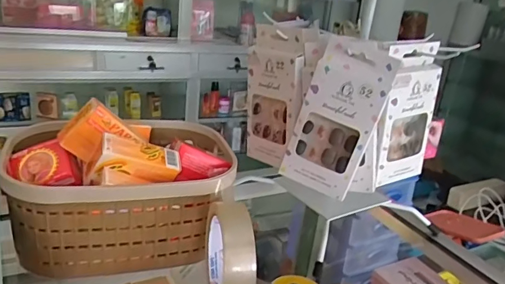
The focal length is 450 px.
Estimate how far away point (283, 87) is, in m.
0.45
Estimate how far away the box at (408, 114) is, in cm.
44.4
